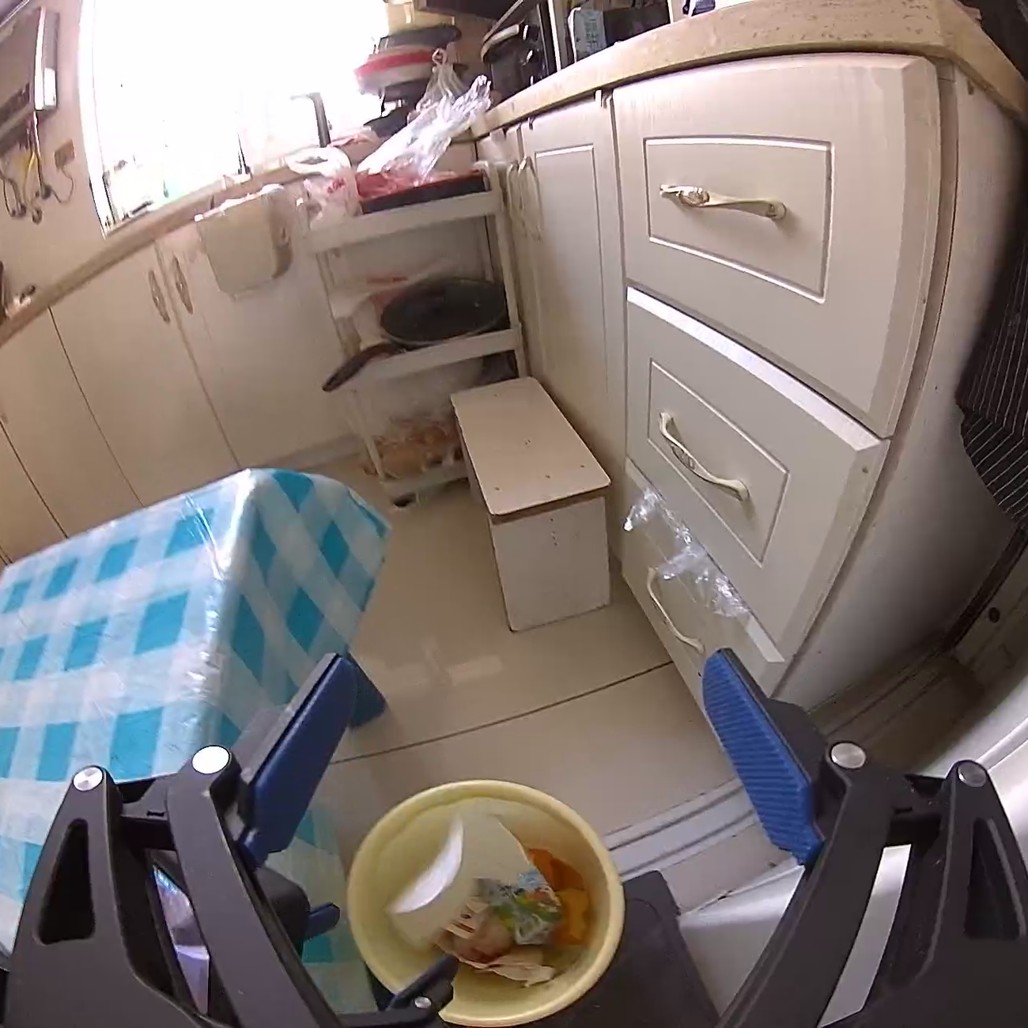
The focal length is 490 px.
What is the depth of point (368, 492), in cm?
110.1
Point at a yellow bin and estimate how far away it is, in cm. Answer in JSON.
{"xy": [408, 837], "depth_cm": 35.4}
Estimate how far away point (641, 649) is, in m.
0.74
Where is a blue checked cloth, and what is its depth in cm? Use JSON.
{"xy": [135, 644], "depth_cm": 29.0}
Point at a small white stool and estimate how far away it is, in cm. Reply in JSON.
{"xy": [535, 476], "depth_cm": 66.9}
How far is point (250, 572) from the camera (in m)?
0.38
